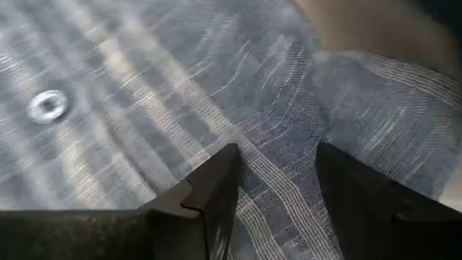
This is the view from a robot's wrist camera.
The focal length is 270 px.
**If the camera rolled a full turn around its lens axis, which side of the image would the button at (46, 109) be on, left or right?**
Left.

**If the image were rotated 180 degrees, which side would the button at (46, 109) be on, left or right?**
Right.

